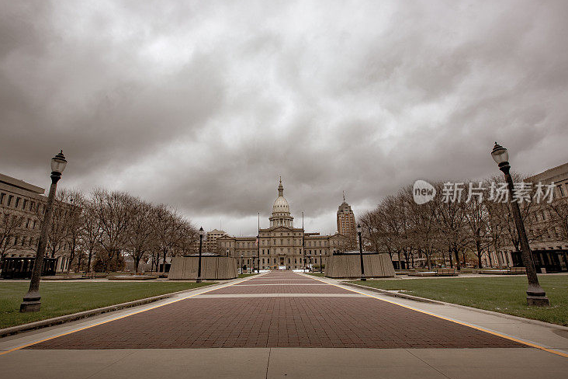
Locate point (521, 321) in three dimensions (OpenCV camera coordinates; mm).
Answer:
(5892, 3293, 7789)

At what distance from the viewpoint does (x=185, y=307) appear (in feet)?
35.3

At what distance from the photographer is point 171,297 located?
1496 cm

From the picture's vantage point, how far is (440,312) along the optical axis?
9389 mm

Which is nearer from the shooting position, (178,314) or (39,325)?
(39,325)

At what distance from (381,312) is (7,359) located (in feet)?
29.0

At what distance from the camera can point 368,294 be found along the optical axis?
50.2 feet

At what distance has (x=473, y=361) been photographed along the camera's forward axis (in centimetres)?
463

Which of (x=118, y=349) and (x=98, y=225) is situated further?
(x=98, y=225)

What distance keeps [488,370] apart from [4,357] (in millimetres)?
7369

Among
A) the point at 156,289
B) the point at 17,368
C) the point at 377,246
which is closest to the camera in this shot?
the point at 17,368

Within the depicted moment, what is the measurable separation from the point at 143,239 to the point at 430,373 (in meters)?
39.4

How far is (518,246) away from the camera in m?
41.1

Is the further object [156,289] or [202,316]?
[156,289]

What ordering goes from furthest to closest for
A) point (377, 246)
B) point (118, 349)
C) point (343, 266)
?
point (377, 246)
point (343, 266)
point (118, 349)

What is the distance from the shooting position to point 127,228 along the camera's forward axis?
137ft

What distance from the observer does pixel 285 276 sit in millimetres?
49642

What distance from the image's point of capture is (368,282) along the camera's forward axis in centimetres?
2369

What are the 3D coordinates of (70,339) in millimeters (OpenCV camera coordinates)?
(-4409, 3084, 6170)

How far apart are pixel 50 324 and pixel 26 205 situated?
7033cm

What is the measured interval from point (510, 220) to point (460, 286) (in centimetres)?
2623

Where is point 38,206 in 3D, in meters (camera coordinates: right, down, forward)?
(-35.17, 2.54, 42.90)

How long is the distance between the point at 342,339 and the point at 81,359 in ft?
14.9
